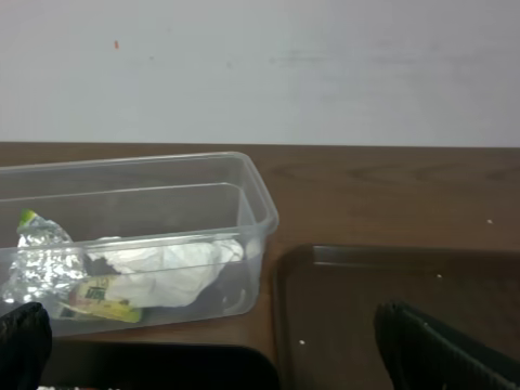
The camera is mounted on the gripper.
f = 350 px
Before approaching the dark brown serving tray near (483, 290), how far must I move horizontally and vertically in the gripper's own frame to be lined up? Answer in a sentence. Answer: Shift 24.7 cm to the right and 14.4 cm down.
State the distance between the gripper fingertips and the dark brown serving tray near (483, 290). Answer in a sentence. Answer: Distance is 33.6 cm.
